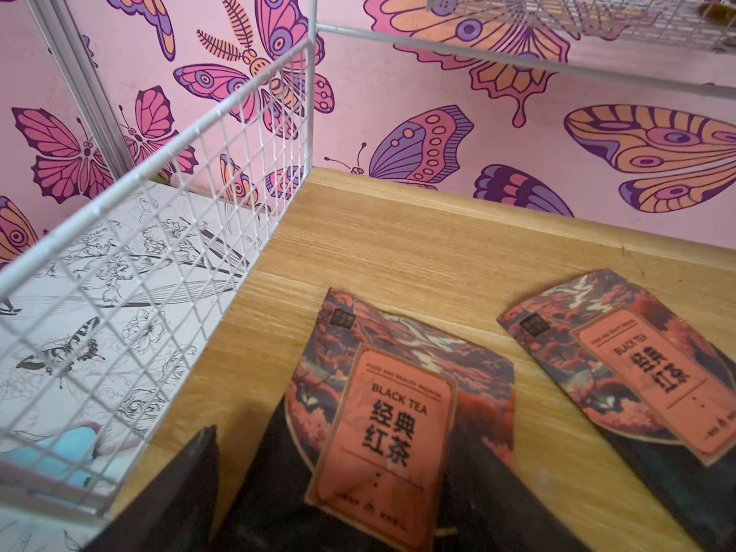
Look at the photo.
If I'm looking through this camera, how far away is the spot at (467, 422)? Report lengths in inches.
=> Looks like 4.4in.
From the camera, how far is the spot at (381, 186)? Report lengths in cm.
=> The spot at (381, 186) sits about 20.1cm away.
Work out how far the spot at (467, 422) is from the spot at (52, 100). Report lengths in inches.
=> About 26.4in, straight-line.
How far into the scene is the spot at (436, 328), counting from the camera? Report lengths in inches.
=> The camera is 5.4in from the spot at (436, 328).
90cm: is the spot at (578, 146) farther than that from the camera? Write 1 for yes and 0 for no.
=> 0
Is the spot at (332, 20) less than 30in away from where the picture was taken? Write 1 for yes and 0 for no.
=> 1
